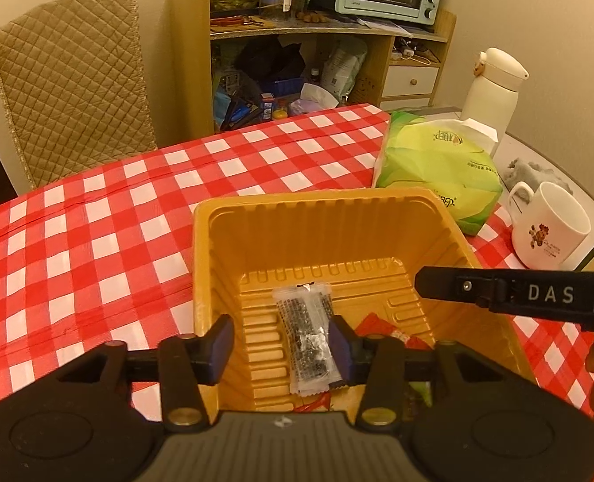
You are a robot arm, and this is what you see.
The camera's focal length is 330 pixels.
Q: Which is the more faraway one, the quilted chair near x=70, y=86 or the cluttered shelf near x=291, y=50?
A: The cluttered shelf
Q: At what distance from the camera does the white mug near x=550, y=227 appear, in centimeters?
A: 27.7 centimeters
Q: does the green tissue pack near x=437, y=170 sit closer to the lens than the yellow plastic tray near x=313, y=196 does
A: No
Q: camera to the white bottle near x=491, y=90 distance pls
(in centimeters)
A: 33.3 centimeters
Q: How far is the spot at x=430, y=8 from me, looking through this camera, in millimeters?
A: 906 millimeters
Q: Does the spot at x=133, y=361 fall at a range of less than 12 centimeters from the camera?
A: Yes
